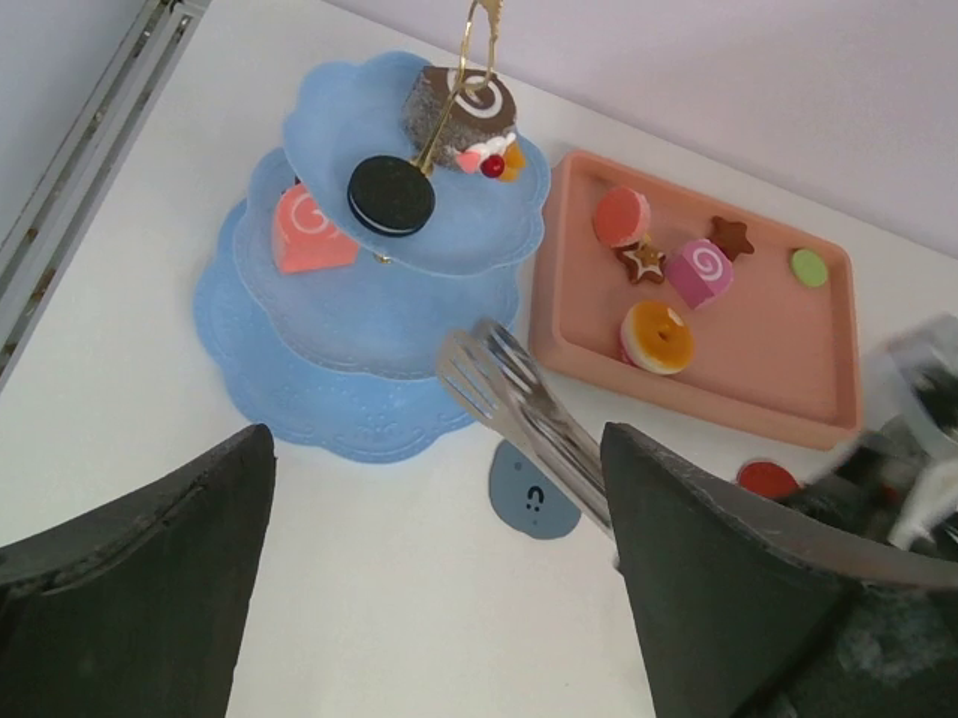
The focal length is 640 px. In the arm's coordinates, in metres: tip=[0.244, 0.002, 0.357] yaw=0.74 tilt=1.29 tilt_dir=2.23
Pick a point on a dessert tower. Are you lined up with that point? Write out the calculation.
Dessert tower: pixel (301, 397)
Where the gripper would land if lowered straight down: (308, 568)
Error right in the image ≈ -0.016 m
Error up in the image ≈ 0.126 m
Image right, in the arm's axes = (cos(yaw), sin(yaw)) = (cos(0.74), sin(0.74)) = (0.738, 0.674)
Image up, in the arm's axes = (-sin(yaw), cos(yaw)) = (-0.674, 0.738)
Move = error right × image right + error up × image up = -0.016 × (0.738, 0.674) + 0.126 × (-0.674, 0.738) = (-0.097, 0.082) m
New position = tip + move = (0.244, 0.002) + (-0.097, 0.082) = (0.147, 0.084) m
Distance to move = √((-0.097)² + 0.082²) = 0.127 m
Lined up (within 0.02 m)? 0.127 ≥ 0.02, so no
